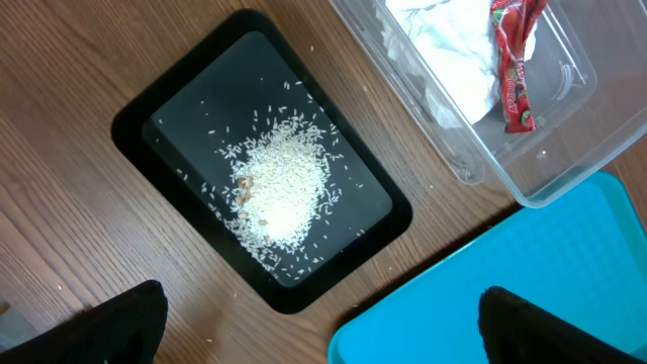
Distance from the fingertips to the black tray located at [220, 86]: 30.2 centimetres.
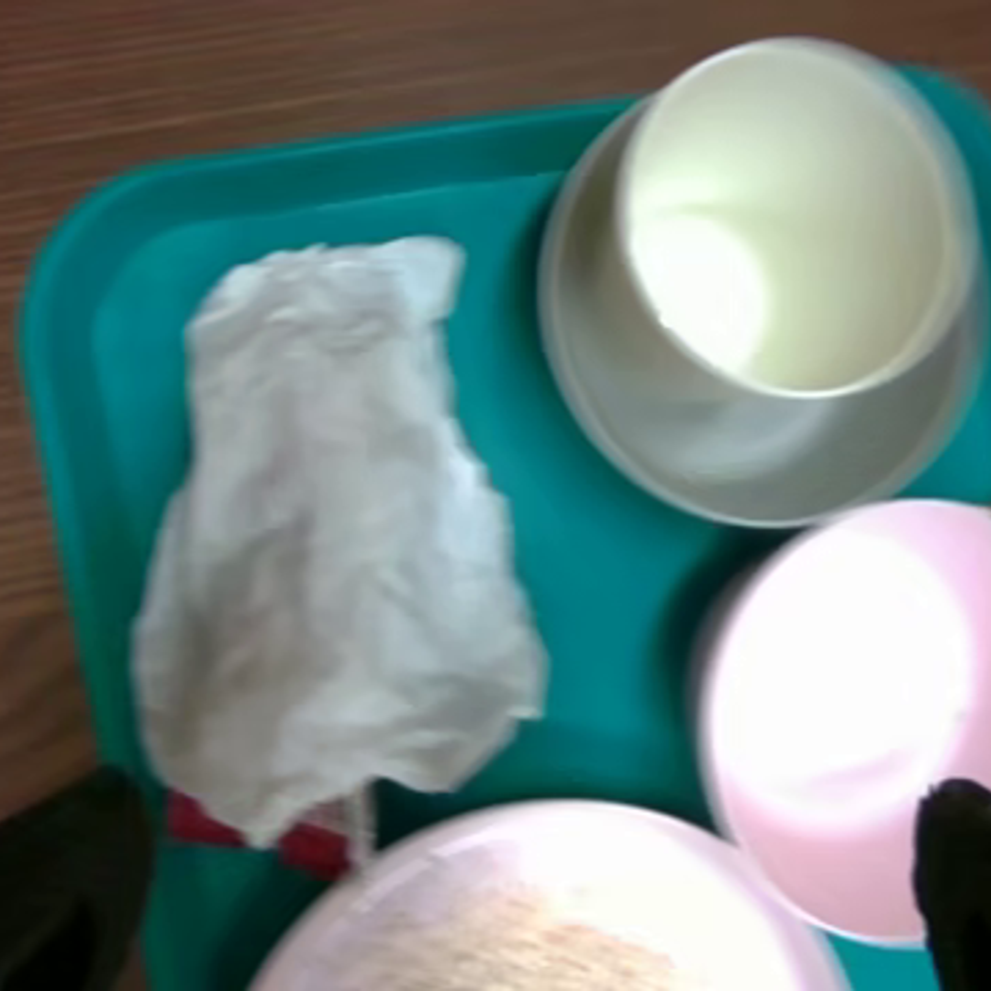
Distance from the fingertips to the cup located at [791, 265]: 14.7 centimetres.
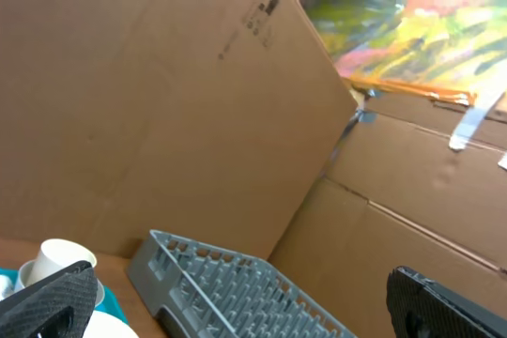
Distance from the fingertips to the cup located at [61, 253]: 42.3 centimetres.
